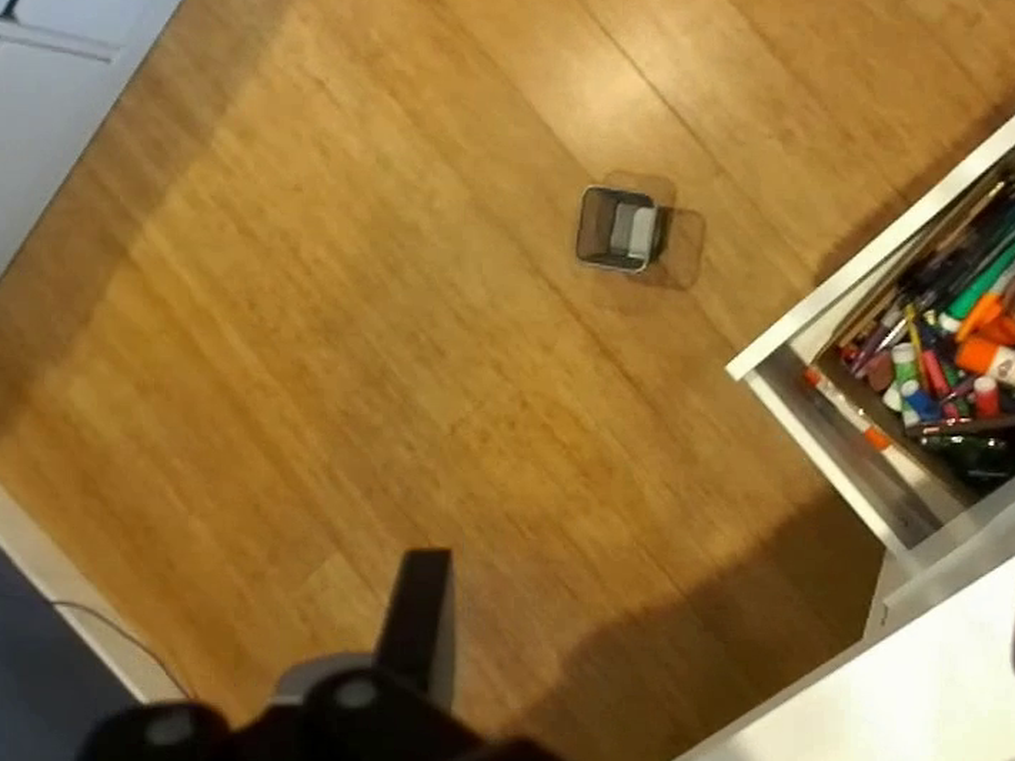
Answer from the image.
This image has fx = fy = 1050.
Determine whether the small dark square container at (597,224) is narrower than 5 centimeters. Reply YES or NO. NO
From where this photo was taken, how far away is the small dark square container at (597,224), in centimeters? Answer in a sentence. From the lens, the small dark square container at (597,224) is about 136.5 centimeters away.
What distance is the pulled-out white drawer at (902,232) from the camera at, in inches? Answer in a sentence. The range from the camera to the pulled-out white drawer at (902,232) is 33.1 inches.
